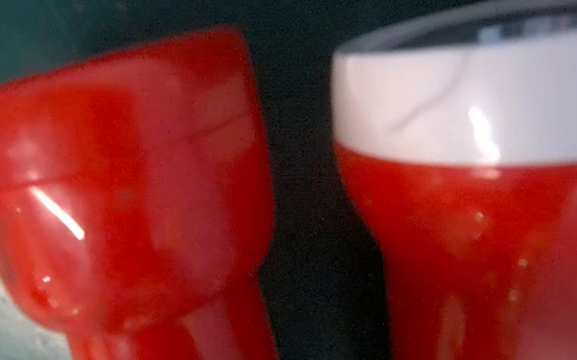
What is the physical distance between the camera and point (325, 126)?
9.8 cm

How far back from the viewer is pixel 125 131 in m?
0.060

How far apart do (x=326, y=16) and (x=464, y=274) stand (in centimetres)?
5.1

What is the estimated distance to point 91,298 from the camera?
0.062 metres

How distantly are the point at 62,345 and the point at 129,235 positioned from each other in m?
0.059

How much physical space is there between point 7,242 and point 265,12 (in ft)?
0.199

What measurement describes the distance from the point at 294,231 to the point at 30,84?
0.194ft

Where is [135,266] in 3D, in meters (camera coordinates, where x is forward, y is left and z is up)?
(0.062, 0.022, -0.011)

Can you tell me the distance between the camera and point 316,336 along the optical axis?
0.105 m

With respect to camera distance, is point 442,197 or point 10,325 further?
point 10,325

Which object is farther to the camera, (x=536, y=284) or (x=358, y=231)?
(x=358, y=231)

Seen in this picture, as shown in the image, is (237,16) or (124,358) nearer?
(124,358)

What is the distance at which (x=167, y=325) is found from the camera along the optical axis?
6.8 cm

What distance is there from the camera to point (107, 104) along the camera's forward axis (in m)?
0.060

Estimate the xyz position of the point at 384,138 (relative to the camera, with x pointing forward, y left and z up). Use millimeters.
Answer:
(68, -12, 5)

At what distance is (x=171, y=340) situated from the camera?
0.224ft

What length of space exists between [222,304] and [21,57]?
0.063 metres

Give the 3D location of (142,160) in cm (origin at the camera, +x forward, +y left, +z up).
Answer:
(6.1, 2.0, 0.2)

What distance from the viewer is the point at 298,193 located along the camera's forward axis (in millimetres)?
100

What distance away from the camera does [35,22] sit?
0.090 meters
